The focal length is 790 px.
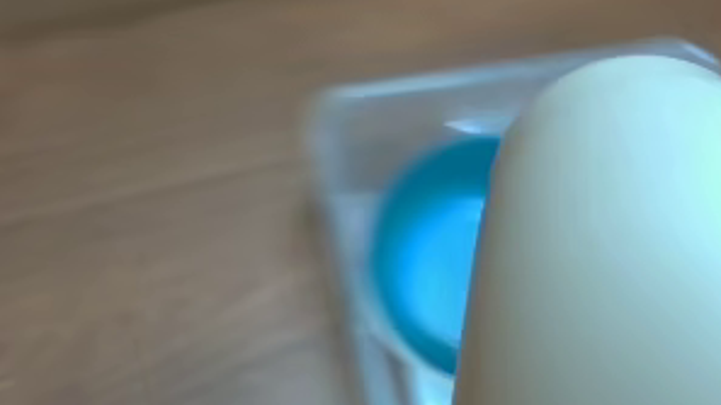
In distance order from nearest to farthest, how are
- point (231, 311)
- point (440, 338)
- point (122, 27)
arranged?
point (440, 338)
point (231, 311)
point (122, 27)

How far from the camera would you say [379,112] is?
1.650 ft

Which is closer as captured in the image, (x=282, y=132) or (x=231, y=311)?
(x=231, y=311)

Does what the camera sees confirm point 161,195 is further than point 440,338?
Yes

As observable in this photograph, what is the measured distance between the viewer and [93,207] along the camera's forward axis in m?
0.609

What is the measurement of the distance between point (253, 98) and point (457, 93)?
0.208 metres

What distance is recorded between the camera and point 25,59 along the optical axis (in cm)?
66.2

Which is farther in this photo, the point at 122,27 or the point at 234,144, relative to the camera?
the point at 122,27

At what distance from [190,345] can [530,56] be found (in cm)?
36.5

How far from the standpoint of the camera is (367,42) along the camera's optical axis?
676mm

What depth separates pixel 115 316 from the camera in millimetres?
575

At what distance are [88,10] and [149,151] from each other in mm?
134

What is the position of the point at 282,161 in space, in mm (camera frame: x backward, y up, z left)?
(-628, 32, 59)

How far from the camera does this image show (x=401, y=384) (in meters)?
0.553

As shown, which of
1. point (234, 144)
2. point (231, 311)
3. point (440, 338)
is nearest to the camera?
point (440, 338)

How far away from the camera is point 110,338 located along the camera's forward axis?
1.863 feet

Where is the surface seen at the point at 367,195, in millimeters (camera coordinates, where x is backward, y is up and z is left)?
(-528, 5, -6)

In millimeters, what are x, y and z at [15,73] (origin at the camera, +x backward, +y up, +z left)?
(-656, 101, 269)

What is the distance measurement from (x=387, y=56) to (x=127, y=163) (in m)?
0.225

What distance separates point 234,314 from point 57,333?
0.121 meters

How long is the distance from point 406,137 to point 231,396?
8.47 inches

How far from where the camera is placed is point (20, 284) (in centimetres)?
58.3

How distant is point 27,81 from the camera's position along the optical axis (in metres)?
0.653
